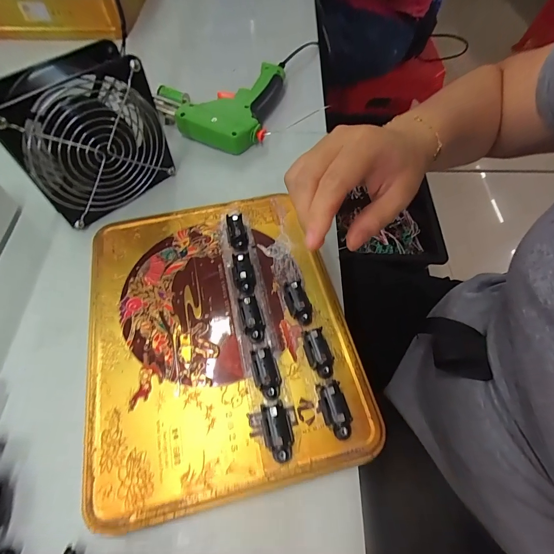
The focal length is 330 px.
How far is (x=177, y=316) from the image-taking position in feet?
0.841

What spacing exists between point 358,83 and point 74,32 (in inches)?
27.56

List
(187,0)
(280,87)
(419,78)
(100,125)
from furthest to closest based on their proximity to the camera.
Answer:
(419,78) > (187,0) > (280,87) > (100,125)

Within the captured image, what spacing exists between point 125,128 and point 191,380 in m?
0.221

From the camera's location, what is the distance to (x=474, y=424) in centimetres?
31.8

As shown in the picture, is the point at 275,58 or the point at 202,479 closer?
the point at 202,479

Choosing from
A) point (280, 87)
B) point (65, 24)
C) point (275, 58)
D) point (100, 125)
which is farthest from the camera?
point (275, 58)

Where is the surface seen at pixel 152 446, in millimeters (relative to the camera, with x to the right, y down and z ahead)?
(-81, 110, 211)

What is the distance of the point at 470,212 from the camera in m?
1.177

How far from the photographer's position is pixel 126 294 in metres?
0.265

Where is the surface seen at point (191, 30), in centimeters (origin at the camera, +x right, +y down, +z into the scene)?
(-19.6, -56.5, 74.5)

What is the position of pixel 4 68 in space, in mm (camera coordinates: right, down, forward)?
(-452, -346, 541)

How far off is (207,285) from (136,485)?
0.472ft

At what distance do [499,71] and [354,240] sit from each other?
270 mm

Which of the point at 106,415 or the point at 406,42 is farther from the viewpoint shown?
the point at 406,42

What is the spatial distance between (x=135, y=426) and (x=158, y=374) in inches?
1.37

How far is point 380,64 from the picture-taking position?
93.7 centimetres

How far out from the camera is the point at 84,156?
0.898ft

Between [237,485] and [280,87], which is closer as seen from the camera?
[237,485]

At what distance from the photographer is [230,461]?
20.6 centimetres

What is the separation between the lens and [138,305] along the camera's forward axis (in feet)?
0.850

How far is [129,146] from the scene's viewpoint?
29.8cm

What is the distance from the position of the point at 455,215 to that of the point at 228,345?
3.922 feet
